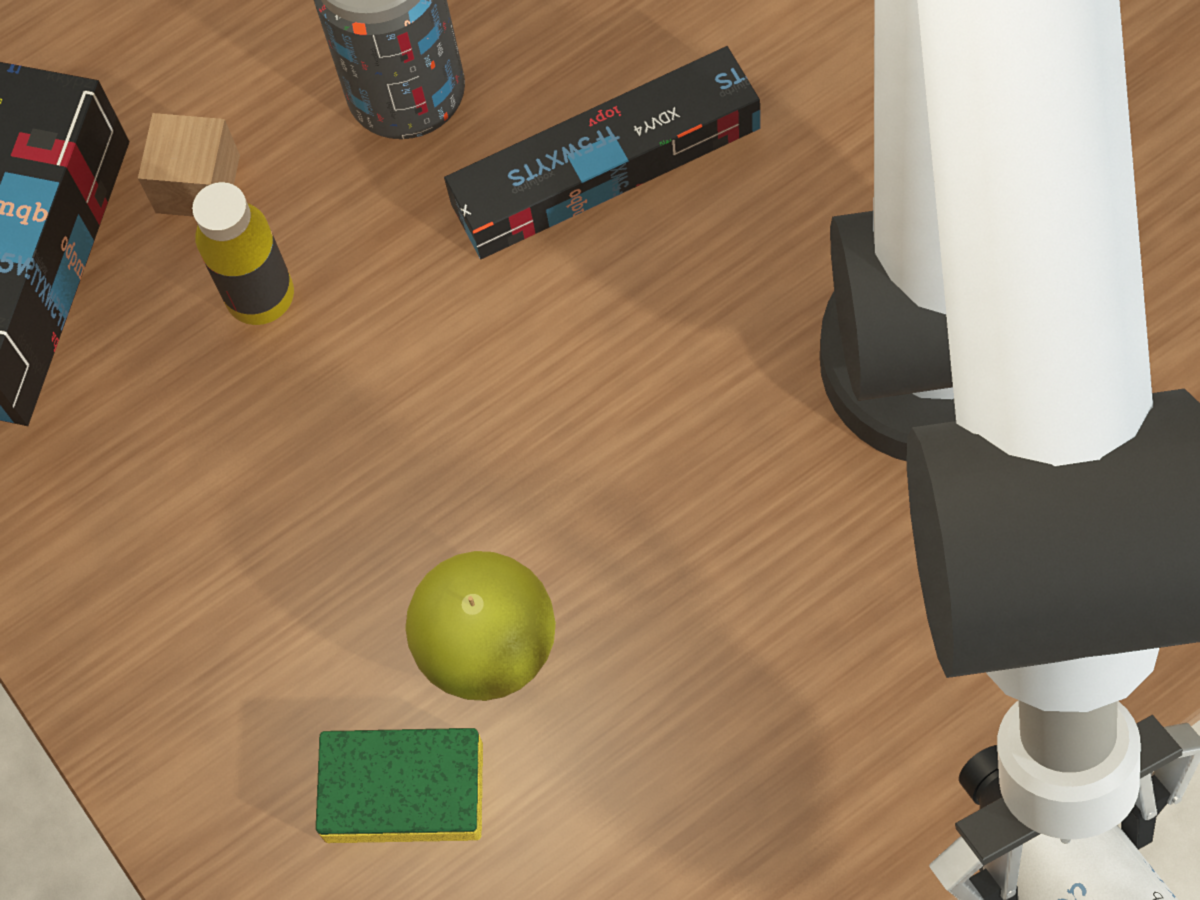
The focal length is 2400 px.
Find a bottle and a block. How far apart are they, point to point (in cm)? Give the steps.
Bottle: pixel (241, 255), depth ≈ 135.9 cm
Block: pixel (185, 160), depth ≈ 143.0 cm
Difference in the image plane ≈ 7.6 cm
Depth difference = 143.0 - 135.9 = 7.1 cm
Distance = √(difference in the image plane² + depth difference²) = √(7.6² + 7.1²) = 10.4 cm
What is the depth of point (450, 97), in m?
1.46
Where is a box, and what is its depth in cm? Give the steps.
Location: (604, 152)
Opposite edges: (459, 219), (749, 84)
Span in pixels = √((749 - 459)² + (219 - 84)²) = 320 px
Real span ≈ 19.2 cm
Depth = focal length × real span / span in pixels = 2400 × 19.2 / 320 = 144.0 cm
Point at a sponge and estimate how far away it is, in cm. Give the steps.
Location: (399, 785)
Opposite edges: (317, 787), (481, 784)
Span in pixels = √((481 - 317)² + (787 - 784)²) = 164 px
Real span ≈ 8.9 cm
Depth = focal length × real span / span in pixels = 2400 × 8.9 / 164 = 130.2 cm
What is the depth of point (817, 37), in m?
1.48
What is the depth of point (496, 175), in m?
1.42
